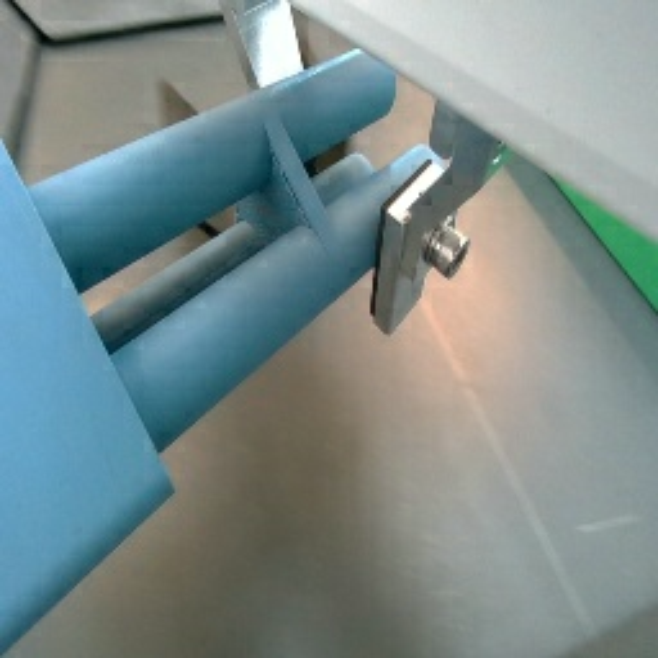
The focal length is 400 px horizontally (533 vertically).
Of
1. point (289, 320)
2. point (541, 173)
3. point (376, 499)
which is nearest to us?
point (289, 320)

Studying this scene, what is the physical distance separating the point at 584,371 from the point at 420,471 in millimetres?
107

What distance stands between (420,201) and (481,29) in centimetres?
5.2

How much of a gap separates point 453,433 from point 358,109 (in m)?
0.13

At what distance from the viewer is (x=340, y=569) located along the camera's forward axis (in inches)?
6.62

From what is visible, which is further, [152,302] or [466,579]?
[466,579]

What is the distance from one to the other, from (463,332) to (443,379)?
0.097 ft

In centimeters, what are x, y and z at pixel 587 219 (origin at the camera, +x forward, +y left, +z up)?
(27.6, -18.4, 5.7)

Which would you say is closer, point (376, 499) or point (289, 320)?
point (289, 320)

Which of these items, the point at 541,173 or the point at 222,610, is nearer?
the point at 222,610

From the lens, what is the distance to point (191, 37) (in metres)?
0.42

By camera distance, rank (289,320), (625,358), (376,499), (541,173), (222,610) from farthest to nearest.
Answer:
(541,173), (625,358), (376,499), (222,610), (289,320)

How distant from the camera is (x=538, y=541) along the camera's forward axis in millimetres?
174

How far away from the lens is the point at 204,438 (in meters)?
0.20

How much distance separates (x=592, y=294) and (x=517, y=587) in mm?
153

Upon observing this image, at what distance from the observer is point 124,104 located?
35.5 centimetres

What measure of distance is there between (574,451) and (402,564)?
0.321ft

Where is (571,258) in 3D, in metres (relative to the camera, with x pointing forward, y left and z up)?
(0.262, -0.165, 0.035)

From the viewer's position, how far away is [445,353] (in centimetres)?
22.3

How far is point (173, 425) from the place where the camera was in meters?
0.10

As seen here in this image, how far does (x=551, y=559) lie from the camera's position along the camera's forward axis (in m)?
0.17

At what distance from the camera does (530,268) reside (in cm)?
25.7

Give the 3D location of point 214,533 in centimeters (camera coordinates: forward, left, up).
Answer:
(17.5, 4.7, -6.7)
